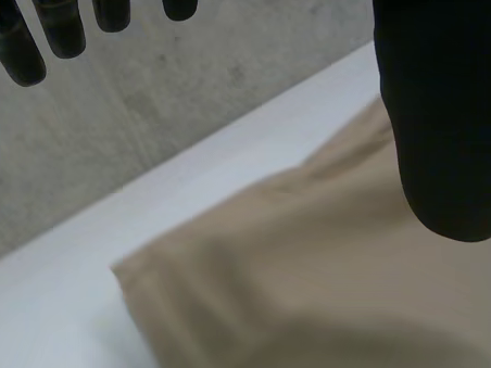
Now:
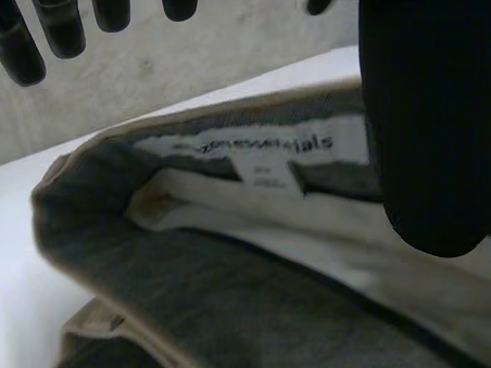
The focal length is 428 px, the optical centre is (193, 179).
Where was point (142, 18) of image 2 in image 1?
[225, 32]
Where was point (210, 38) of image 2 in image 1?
[288, 35]
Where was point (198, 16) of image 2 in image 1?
[273, 17]
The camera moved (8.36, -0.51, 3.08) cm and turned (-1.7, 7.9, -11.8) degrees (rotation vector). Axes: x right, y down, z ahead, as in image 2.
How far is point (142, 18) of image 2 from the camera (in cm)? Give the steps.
Same point in image 1: (225, 32)
Lens distortion: small
With the camera's turn undone = (225, 32) rotated by (1.7, -7.9, 11.8) degrees = (197, 22)
Disparity in x = 197 - 142 = 55 px
Pixels from centre = 197 - 193 = 4 px
Depth = (focal length * move right - pixels from centre * move ahead) / disparity = (428 * 8.36 - 4 * 3.08) / 55 = (3578.08 - 12.32) / 55 = 3565.76 / 55 = 64.8 cm
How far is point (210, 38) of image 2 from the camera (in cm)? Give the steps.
Same point in image 1: (288, 35)
Lens distortion: small
With the camera's turn undone = (288, 35) rotated by (1.7, -7.9, 11.8) degrees = (257, 41)
Disparity in x = 257 - 210 = 47 px
Pixels from centre = 257 - 193 = 64 px
Depth = (focal length * move right - pixels from centre * move ahead) / disparity = (428 * 8.36 - 64 * 3.08) / 47 = (3578.08 - 197.12) / 47 = 3380.96 / 47 = 71.9 cm
